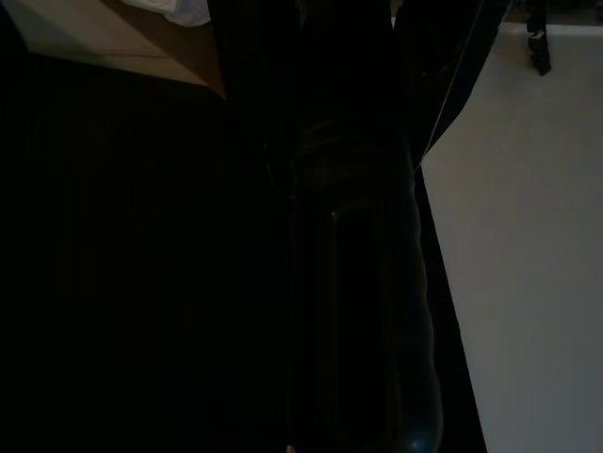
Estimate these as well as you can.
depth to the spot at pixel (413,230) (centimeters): 6.1
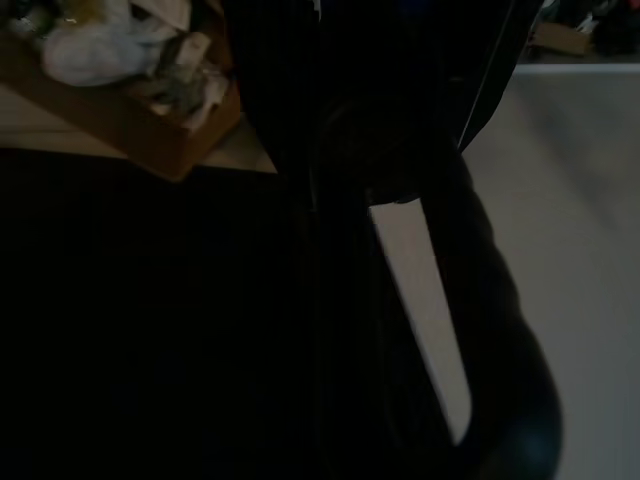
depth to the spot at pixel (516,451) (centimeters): 4.3
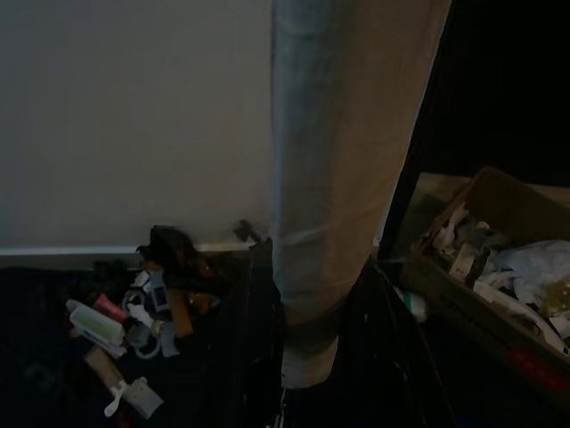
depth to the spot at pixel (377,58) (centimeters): 6.3
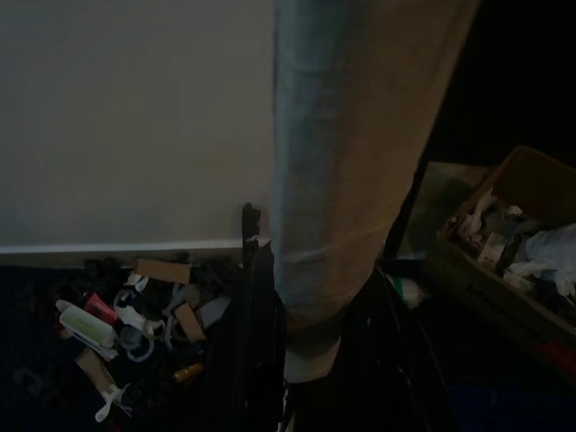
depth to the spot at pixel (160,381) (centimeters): 60.0
